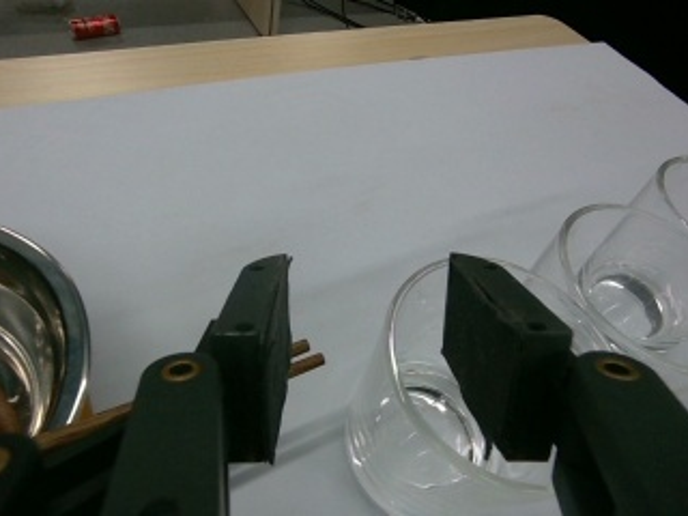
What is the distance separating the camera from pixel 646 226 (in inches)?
7.79

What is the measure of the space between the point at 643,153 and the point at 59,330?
42.5cm

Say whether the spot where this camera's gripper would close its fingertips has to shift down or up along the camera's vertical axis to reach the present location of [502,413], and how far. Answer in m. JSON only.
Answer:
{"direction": "down", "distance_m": 0.018}

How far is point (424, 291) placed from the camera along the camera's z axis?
5.96 inches

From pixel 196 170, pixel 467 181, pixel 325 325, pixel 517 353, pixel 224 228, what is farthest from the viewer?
pixel 467 181

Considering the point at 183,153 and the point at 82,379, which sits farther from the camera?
the point at 183,153

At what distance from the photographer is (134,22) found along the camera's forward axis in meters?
1.599

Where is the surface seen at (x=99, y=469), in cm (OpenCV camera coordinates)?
(-3.4, 2.9, 6.3)

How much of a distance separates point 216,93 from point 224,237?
0.129m

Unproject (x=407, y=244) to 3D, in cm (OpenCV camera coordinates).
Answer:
(3.6, -0.8, 27.1)

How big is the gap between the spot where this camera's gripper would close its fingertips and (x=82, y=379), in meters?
0.096

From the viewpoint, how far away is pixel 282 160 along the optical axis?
0.293 metres

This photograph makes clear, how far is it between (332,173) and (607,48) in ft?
1.282

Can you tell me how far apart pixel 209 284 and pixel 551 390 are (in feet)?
0.600

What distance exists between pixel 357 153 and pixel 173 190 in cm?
12.1

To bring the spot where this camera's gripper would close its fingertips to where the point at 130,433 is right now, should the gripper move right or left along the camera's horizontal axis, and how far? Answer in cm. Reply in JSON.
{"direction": "left", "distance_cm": 3.3}

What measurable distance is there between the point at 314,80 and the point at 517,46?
0.275 m

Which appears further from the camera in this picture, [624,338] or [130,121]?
[130,121]

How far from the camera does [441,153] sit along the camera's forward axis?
0.329m

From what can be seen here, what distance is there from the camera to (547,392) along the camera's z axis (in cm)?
7.6

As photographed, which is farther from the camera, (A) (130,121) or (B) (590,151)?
(B) (590,151)

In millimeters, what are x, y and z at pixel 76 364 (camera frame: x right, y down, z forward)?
(-85, 34, 144)

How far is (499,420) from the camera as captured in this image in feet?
0.259

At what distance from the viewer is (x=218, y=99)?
31.7cm

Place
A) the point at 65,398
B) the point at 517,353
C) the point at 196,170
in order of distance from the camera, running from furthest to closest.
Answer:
the point at 196,170 > the point at 65,398 > the point at 517,353

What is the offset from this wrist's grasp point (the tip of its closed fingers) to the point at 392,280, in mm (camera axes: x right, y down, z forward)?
(20, 5, 138)

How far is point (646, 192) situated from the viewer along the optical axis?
210 mm
